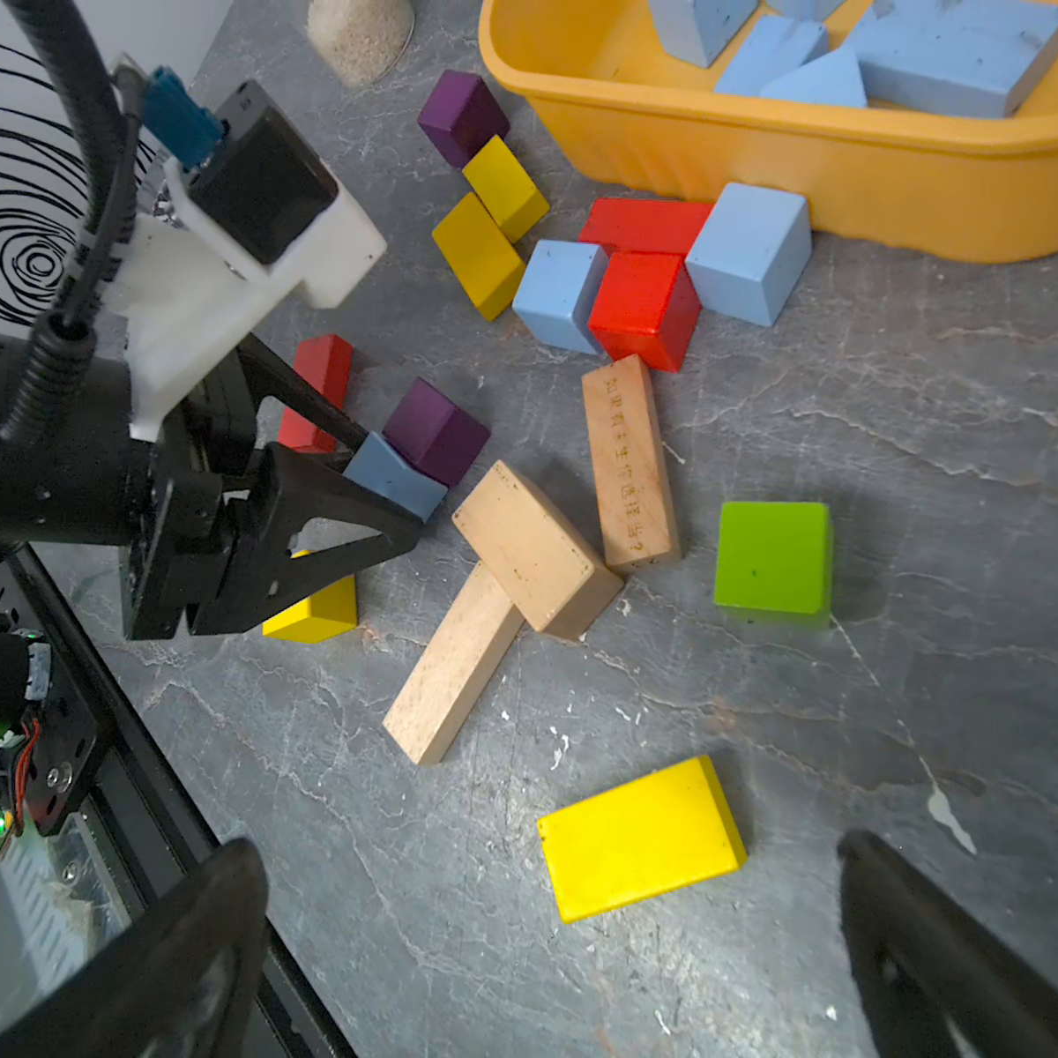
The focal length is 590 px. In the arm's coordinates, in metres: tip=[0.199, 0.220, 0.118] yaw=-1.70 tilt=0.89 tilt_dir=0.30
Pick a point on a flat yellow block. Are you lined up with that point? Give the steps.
Flat yellow block: at (640, 839)
Going straight down, the gripper lands at: (701, 808)
Error right in the picture ≈ -0.020 m
Error up in the picture ≈ -0.009 m
Picture right, in the arm's axes = (cos(yaw), sin(yaw)) = (cos(-1.70), sin(-1.70)) = (-0.129, -0.992)
Picture up, in the arm's axes = (-sin(yaw), cos(yaw)) = (0.992, -0.129)
Move = error right · picture right + error up · picture up = -0.020 · (-0.129, -0.992) + (-0.009) · (0.992, -0.129) = (-0.006, 0.021) m
Goal = tip + move = (0.199, 0.220) + (-0.006, 0.021) = (0.193, 0.241) m
Length of the move = √((-0.006)² + 0.021²) = 0.022 m
Lined up (within 0.02 m)? 0.022 ≥ 0.02, so no
